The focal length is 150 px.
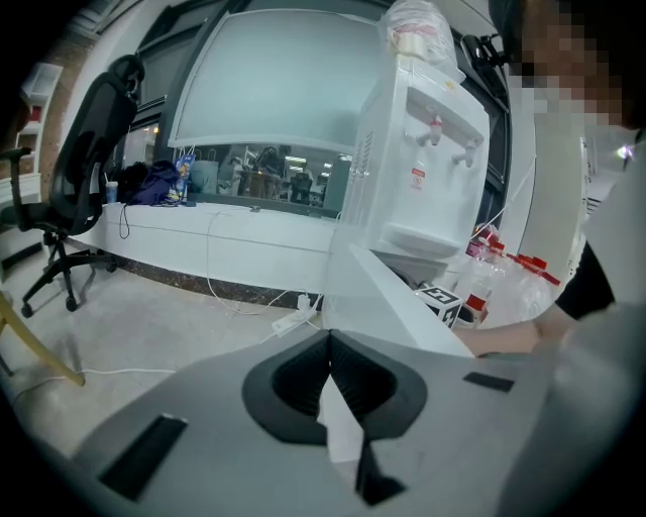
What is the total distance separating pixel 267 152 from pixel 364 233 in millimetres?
839

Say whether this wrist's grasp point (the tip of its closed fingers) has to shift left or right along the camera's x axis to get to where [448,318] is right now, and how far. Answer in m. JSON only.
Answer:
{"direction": "right", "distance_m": 0.192}

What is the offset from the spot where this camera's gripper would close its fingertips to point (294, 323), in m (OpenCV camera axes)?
(-0.130, 0.209, 0.453)

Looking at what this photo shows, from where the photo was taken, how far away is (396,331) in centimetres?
11.7

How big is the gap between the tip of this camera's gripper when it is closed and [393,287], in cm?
8.5

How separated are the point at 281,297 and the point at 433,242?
22.59 inches

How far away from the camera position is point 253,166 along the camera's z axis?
2.556 ft

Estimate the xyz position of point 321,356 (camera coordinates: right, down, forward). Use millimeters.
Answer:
(-3, 67, 91)

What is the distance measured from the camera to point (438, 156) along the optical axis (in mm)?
260

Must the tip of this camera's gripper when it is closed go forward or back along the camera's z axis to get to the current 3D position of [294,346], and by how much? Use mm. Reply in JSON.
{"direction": "back", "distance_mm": 31}

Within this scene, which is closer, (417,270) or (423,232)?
(423,232)

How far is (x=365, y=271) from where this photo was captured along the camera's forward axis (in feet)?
0.642

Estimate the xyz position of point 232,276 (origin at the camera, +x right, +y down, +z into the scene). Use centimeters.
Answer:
(-38.6, 8.0, 57.5)

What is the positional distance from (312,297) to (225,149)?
1.013 meters

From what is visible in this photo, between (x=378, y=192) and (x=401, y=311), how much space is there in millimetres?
217

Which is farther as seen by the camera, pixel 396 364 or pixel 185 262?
pixel 185 262

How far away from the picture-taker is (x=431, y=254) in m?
0.300

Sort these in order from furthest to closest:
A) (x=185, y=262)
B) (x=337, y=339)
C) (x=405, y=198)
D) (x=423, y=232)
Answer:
(x=185, y=262) → (x=405, y=198) → (x=423, y=232) → (x=337, y=339)

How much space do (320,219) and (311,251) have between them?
231 millimetres

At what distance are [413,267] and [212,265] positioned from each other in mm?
726

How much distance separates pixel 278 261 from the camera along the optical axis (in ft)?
1.879

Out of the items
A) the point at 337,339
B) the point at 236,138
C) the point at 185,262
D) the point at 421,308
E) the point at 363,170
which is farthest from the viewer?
the point at 236,138

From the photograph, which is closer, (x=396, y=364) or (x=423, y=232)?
(x=396, y=364)

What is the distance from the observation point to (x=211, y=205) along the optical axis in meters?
0.651

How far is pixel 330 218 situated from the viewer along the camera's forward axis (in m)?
0.820

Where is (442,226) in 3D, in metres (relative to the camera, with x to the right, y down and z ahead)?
(0.282, -0.073, 0.311)

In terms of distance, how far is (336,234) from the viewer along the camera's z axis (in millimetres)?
538
